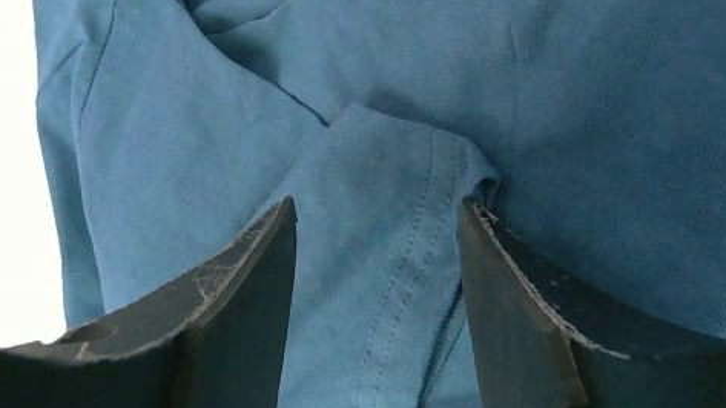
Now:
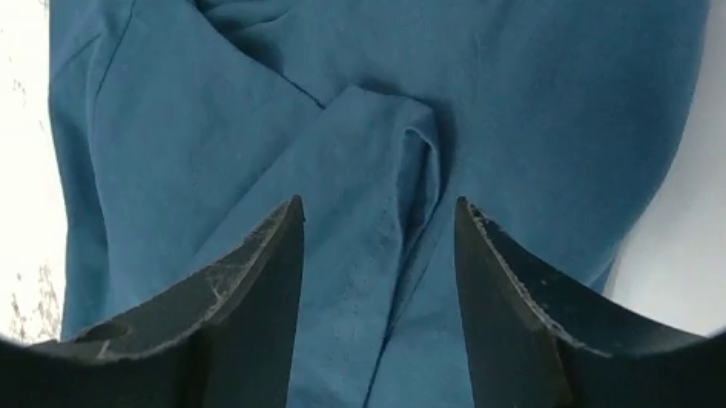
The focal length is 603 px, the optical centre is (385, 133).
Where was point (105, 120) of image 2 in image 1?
[90, 141]
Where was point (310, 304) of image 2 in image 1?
[319, 372]
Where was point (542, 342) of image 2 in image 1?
on the gripper
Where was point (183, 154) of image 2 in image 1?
[173, 180]
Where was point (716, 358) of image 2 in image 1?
on the gripper
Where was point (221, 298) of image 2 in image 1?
on the gripper
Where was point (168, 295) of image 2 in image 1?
on the gripper
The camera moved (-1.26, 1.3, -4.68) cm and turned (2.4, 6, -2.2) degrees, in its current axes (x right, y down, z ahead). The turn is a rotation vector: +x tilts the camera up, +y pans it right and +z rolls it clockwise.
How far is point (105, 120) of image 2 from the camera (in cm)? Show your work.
Same point in image 1: (90, 141)
Lens distortion: small
Without the rotation = (90, 141) rotated by (-2.4, -6, 2.2) degrees = (6, 154)
Parallax in x = 6 - 105 = -99 px
Pixels from centre = 6 - 385 = -379 px
Depth = (focal length × move right - pixels from centre × move ahead) / parallax = (603 × (-1.26) - (-379) × (-4.68)) / (-99) = (-759.78 - 1773.72) / (-99) = -2533.5 / (-99) = 25.6 cm
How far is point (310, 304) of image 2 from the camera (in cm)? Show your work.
Same point in image 1: (319, 372)
Lens distortion: small
Without the rotation = (319, 372) rotated by (-2.4, -6, 2.2) degrees = (242, 402)
Parallax in y = 402 - 304 = 98 px
Pixels from centre = 402 - 133 = 269 px
Depth = (focal length × move down - pixels from centre × move ahead) / parallax = (603 × 1.3 - 269 × (-4.68)) / 98 = (783.9 - (-1258.92)) / 98 = 2042.82 / 98 = 20.8 cm
